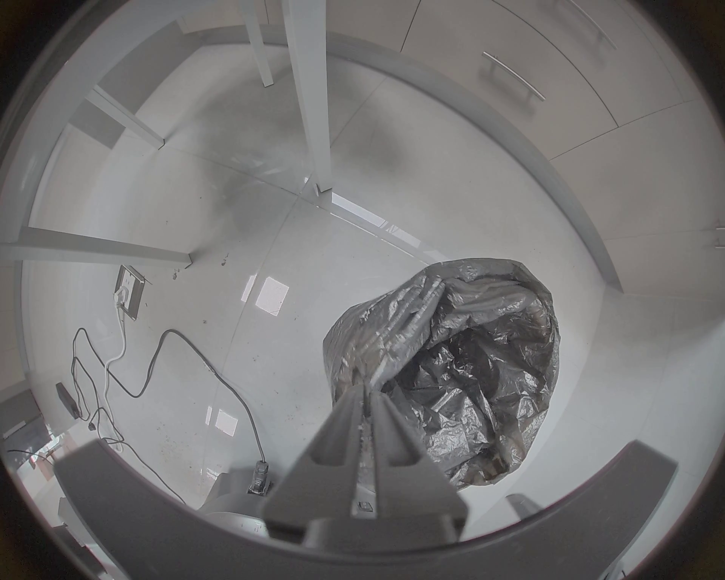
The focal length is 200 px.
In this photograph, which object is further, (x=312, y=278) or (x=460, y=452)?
(x=312, y=278)

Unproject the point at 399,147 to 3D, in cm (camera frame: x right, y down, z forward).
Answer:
(8.4, -32.6, 38.2)

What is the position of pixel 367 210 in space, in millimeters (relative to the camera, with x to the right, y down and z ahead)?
(9, -160, 378)

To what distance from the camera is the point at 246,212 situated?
1.122 ft

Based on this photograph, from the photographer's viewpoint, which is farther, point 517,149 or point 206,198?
point 517,149

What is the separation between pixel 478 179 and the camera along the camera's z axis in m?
0.41

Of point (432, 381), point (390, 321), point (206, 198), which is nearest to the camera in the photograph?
point (390, 321)

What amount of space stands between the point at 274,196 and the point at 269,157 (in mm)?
97

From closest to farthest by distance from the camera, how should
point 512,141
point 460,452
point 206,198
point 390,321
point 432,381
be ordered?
point 390,321, point 460,452, point 432,381, point 206,198, point 512,141

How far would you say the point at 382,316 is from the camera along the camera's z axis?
9.9cm

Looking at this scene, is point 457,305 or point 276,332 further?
point 276,332

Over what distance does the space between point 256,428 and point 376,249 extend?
0.49 meters

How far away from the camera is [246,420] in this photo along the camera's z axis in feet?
1.18

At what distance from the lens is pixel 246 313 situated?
0.35 m

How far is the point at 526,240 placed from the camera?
0.45m

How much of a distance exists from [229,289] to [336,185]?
0.30m

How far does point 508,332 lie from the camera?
18.7 centimetres

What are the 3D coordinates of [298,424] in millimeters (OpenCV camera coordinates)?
(-145, 304, 378)

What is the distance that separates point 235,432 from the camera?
1.168 ft

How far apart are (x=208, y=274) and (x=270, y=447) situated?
1.404 ft

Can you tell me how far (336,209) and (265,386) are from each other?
39.5 cm

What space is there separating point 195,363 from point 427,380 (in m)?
0.47

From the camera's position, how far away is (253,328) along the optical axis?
35.5 cm
